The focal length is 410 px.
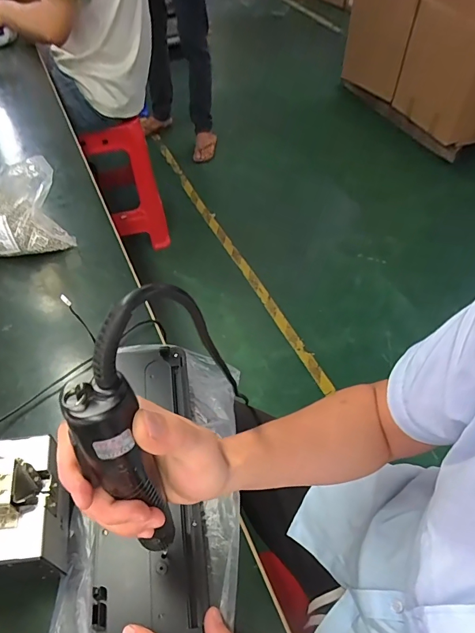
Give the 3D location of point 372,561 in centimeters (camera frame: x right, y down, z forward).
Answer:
(15.1, 27.7, 41.9)

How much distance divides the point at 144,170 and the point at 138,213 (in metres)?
0.145

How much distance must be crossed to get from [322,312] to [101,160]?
3.444 feet

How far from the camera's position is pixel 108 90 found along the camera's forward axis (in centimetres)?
146.2

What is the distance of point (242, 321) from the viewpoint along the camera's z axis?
154.7 cm

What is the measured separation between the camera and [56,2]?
1.263m

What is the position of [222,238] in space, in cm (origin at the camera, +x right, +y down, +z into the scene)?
(-8.1, -27.9, 190.8)

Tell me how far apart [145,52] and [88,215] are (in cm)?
95.6

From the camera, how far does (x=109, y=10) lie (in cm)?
139.9

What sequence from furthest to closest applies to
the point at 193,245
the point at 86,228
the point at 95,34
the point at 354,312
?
the point at 193,245
the point at 354,312
the point at 95,34
the point at 86,228

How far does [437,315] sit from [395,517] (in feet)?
4.043

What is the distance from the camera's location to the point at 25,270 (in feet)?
2.310

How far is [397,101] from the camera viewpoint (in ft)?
8.297

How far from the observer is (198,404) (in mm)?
502

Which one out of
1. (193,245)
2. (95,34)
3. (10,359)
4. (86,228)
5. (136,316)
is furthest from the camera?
(193,245)

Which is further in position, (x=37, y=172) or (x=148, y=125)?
(x=148, y=125)

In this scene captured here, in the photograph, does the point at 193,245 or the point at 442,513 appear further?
the point at 193,245

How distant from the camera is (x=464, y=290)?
160.5 centimetres

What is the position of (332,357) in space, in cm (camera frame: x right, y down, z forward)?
(31.7, 17.4, 146.0)

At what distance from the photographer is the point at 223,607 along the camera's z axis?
332 millimetres

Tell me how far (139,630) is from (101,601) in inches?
1.81

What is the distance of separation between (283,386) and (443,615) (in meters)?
1.067

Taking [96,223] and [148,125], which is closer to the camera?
[96,223]
